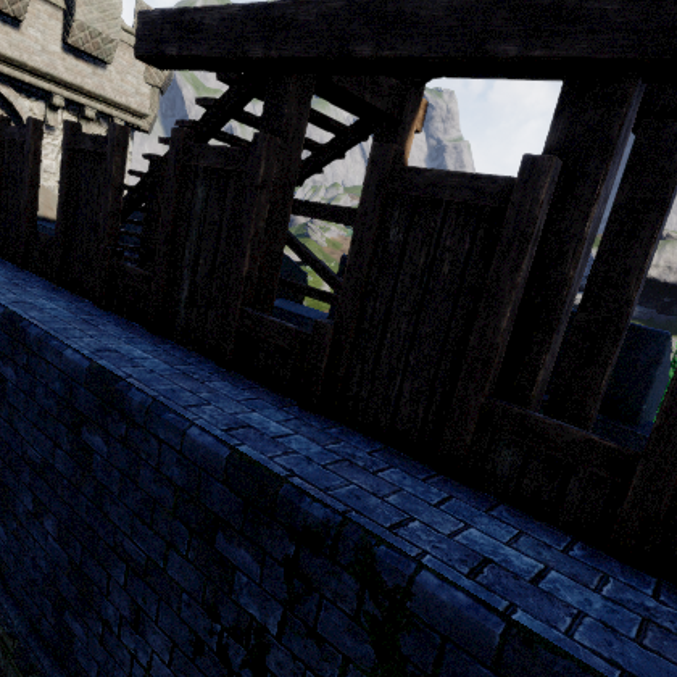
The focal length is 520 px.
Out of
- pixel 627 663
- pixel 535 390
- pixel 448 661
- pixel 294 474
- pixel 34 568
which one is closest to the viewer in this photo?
pixel 627 663

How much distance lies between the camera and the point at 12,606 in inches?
172

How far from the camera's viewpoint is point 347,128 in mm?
5900

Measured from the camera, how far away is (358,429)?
3.28m

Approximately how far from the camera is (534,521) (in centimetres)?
247

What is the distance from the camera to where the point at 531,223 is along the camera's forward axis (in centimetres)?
256

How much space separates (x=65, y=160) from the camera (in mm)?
5680

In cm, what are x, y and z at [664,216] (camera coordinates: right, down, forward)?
(246, -89, 391)

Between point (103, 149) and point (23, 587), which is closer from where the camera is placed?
point (23, 587)

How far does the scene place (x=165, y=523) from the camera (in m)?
2.92

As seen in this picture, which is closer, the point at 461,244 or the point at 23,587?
the point at 461,244

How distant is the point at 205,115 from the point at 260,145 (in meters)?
2.05

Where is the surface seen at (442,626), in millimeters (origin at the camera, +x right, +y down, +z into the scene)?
(384, 1063, 1789)

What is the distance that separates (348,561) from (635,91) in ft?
9.25

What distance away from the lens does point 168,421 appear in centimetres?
290

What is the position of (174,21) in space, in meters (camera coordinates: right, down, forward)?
(-1.34, -2.59, 4.61)

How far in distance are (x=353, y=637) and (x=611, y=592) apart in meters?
1.07

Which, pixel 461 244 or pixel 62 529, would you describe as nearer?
pixel 461 244

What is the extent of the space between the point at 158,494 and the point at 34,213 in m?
4.88

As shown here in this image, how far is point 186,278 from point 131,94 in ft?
51.4

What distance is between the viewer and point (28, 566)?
4.20m

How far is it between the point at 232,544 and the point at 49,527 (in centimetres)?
223

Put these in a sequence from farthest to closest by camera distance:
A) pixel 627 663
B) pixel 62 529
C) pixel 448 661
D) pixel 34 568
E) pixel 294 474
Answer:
pixel 34 568 > pixel 62 529 > pixel 294 474 > pixel 448 661 > pixel 627 663
